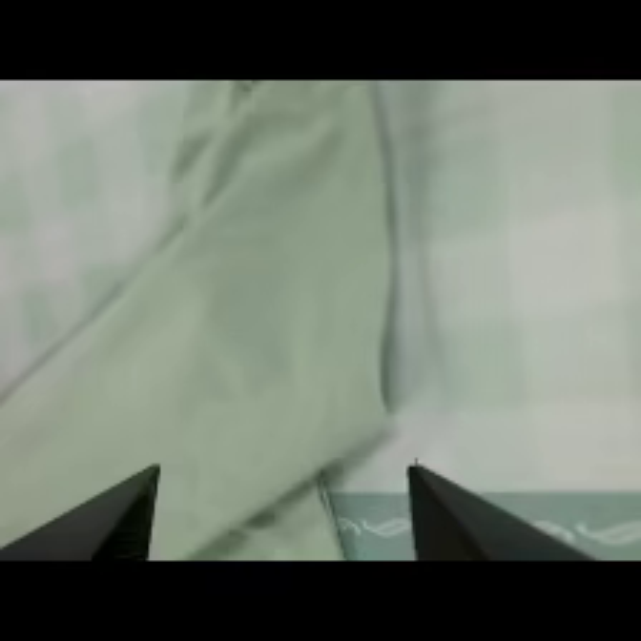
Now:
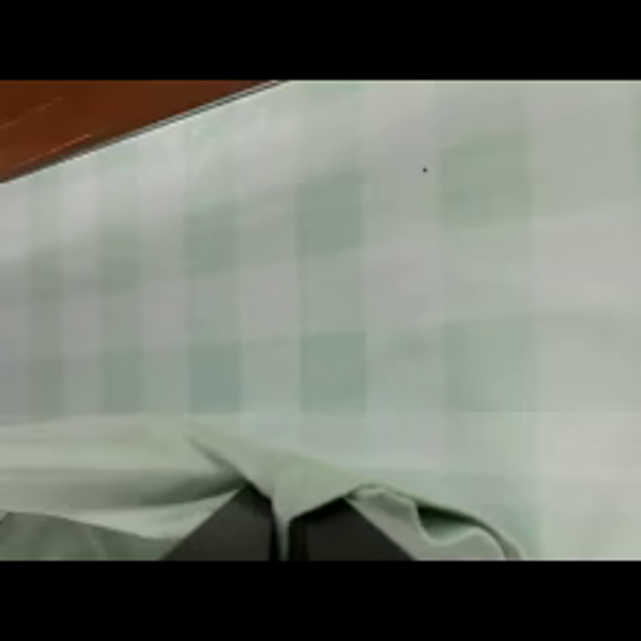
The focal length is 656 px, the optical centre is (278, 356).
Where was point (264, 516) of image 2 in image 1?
on the gripper
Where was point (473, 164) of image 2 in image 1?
out of view
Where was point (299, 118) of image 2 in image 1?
out of view
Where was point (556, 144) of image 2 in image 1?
out of view
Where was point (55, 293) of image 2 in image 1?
out of view
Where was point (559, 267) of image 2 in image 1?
out of view
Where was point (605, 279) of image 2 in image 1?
out of view
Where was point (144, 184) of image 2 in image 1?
out of view
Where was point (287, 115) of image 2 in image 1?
out of view
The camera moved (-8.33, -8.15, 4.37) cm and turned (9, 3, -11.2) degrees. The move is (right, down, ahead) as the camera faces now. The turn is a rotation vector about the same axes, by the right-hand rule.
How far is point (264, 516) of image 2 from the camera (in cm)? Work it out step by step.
In image 1: it moves with the camera, so can't triangulate
Depth by eye ≈ 15.3 cm
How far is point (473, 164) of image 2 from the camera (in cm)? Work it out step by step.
In image 1: out of view, so can't triangulate
Depth by eye ≈ 31.1 cm
